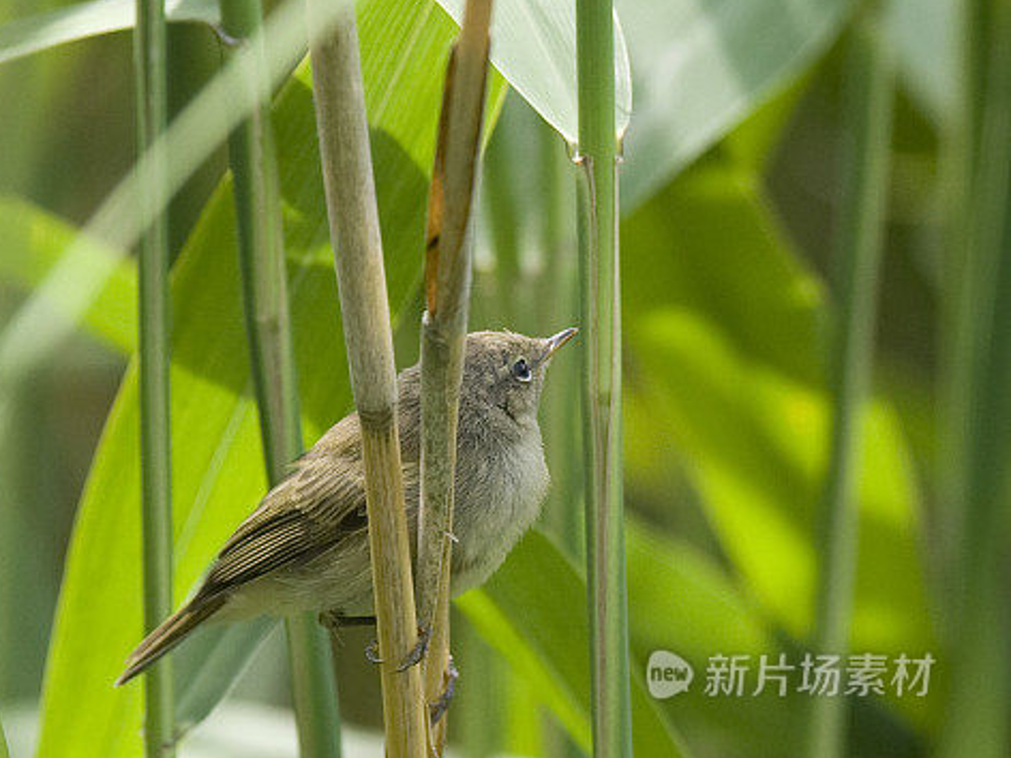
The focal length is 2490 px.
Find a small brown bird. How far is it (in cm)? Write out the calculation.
Position in the image: (333, 502)
Endpoints: (118, 677), (572, 335)
Apparent size = √((572 - 118)² + (677 - 335)²) = 568 px
True size ≈ 12.8 cm
Depth = focal length × true size / apparent size = 2490 × 12.8 / 568 = 56.1 cm
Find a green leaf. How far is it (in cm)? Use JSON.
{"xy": [206, 493], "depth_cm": 57.3}
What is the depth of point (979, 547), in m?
0.704
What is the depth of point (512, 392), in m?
0.593
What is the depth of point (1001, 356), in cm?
66.7
